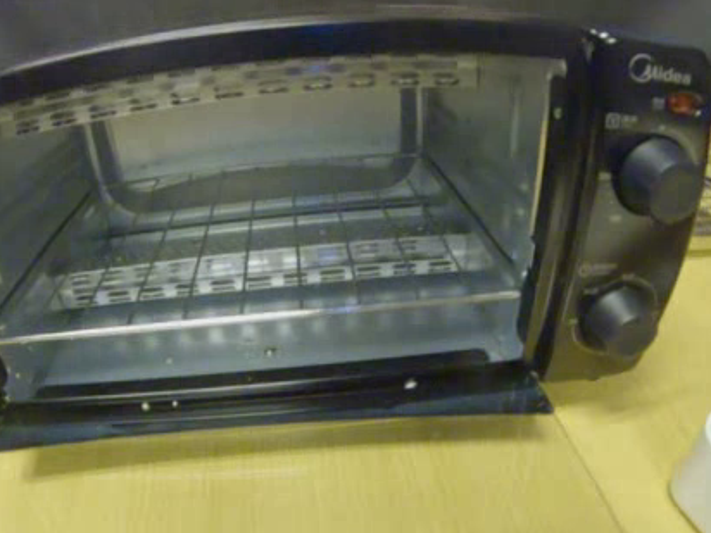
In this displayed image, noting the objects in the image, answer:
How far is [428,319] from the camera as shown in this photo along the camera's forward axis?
0.277 m

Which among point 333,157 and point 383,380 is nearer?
point 383,380

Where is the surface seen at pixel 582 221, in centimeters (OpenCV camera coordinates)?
(9.3, -2.4, 22.1)

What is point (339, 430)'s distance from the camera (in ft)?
0.877

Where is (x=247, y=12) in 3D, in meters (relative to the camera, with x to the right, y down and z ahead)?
(-0.123, -0.355, 0.610)

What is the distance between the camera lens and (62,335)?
25.3 cm

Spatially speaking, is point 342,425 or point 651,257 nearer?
point 651,257

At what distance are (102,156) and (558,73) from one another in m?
0.343

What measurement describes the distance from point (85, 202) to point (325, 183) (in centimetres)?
18.3

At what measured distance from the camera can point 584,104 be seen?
0.194m

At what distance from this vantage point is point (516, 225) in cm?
24.1

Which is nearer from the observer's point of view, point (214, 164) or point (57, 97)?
point (57, 97)

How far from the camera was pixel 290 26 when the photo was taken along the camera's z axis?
163 millimetres

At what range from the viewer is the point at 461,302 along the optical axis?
264 millimetres

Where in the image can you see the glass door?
[266, 520]

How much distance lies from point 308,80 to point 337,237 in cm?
20.4

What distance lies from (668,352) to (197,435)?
0.948 ft

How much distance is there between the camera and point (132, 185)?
0.424 meters
